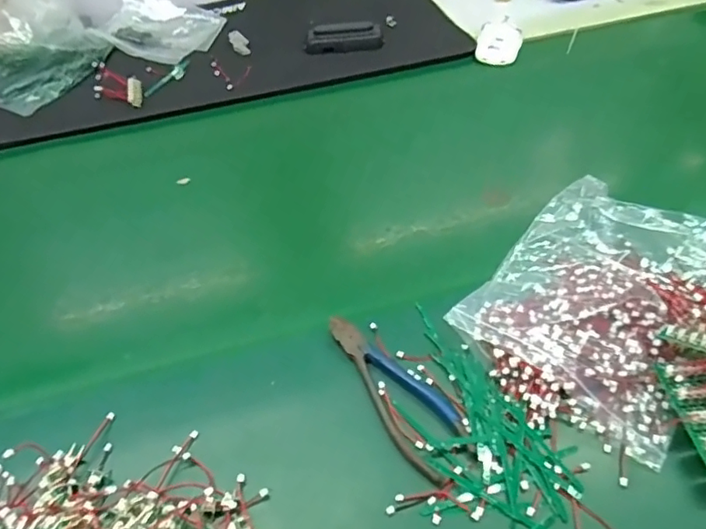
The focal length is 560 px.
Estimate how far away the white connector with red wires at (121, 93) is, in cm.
74.2
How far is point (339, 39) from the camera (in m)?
0.776
